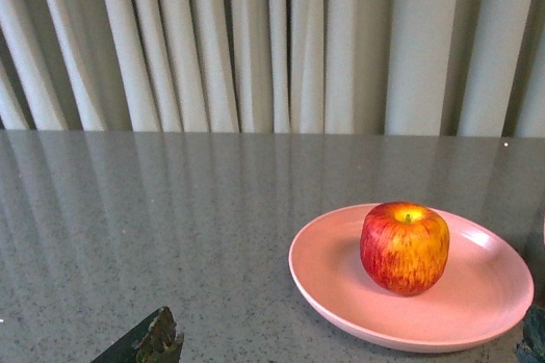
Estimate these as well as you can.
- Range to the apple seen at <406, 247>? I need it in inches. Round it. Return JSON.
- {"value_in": 12}
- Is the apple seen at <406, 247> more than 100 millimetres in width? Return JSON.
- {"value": false}
